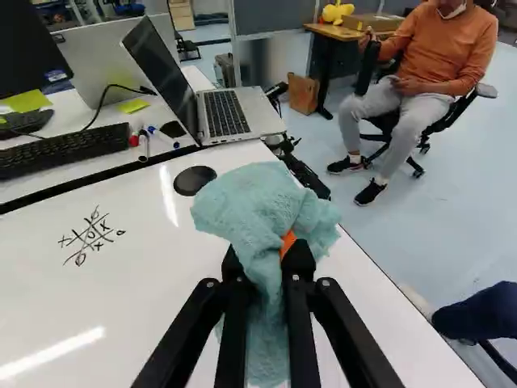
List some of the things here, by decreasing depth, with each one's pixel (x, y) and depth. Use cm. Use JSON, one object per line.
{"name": "brown paper bag", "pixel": [303, 91], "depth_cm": 202.0}
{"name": "yellow plush toy", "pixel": [333, 14], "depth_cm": 179.6}
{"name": "cardboard box", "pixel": [378, 22], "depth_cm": 167.3}
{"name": "wooden desk", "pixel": [334, 35], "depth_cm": 162.3}
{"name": "yellow sticky note", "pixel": [130, 107], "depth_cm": 60.0}
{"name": "black keyboard", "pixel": [225, 115], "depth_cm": 54.1}
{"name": "silver laptop", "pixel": [212, 117], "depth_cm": 53.4}
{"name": "silver laptop", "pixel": [95, 56], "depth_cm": 50.3}
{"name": "whiteboard marker", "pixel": [143, 137], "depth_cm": 47.3}

